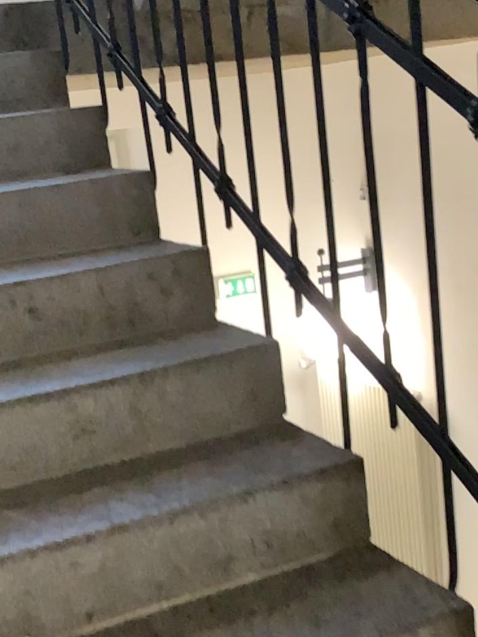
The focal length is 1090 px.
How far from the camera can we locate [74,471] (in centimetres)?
189

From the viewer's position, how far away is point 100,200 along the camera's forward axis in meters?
2.49

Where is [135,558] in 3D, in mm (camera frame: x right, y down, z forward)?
(-155, 359, 1622)

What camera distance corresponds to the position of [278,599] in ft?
5.44

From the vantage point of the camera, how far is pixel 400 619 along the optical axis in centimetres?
152

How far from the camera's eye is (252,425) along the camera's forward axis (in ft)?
6.59

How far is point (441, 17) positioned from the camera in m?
4.06

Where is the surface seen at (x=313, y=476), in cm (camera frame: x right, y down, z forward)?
(12, 26, 178)

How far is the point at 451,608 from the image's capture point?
5.08ft

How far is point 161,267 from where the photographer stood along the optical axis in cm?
224

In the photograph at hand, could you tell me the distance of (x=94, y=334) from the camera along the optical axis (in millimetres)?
2161
